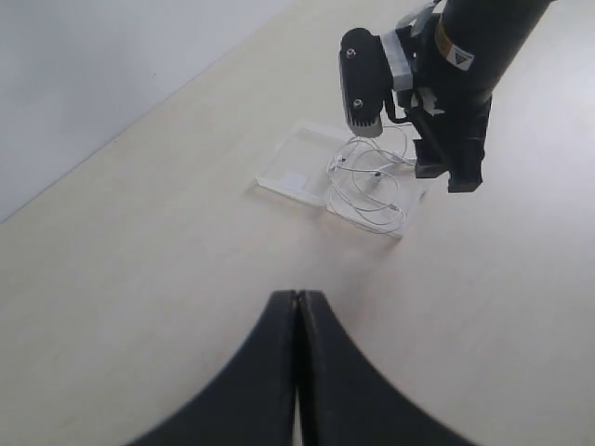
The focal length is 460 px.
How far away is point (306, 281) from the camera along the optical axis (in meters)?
0.467

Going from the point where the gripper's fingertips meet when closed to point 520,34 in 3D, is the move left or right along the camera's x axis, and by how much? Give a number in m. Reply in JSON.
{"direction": "right", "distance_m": 0.126}

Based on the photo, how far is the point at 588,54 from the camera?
63.3 cm

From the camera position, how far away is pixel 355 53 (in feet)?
1.123

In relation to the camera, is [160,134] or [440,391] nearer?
[440,391]

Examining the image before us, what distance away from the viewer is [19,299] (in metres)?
0.502

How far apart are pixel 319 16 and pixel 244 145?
0.330 meters

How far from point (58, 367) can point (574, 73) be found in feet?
2.302

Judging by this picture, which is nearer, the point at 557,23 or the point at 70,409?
the point at 70,409

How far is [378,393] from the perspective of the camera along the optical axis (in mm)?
72

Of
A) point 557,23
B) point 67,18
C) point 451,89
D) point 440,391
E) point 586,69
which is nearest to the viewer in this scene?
point 451,89

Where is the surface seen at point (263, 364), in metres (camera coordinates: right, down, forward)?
(-0.006, 0.029, 0.081)

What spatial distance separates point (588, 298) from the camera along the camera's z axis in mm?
415

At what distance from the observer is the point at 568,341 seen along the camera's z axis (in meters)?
0.393

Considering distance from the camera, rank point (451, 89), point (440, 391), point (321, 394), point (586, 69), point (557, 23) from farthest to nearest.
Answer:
1. point (557, 23)
2. point (586, 69)
3. point (440, 391)
4. point (451, 89)
5. point (321, 394)

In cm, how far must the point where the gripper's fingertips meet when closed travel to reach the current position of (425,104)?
25.4

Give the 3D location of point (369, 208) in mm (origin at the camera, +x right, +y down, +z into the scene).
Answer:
(83, 7, 513)

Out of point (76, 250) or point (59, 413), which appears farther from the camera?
point (76, 250)

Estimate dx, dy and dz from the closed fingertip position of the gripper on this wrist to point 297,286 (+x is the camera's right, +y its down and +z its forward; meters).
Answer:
(-0.001, 0.054, 0.344)

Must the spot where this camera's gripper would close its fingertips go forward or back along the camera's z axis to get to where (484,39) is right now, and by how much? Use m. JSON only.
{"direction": "forward", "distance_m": 0.148}

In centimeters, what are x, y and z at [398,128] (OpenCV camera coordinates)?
(13.2, -9.5, 59.2)

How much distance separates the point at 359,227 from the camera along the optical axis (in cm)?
50.0

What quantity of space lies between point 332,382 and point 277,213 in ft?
1.492

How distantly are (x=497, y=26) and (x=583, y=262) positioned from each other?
0.286 m

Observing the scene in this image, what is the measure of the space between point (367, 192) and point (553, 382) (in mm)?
253

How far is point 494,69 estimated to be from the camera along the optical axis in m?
0.289

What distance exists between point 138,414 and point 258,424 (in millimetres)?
399
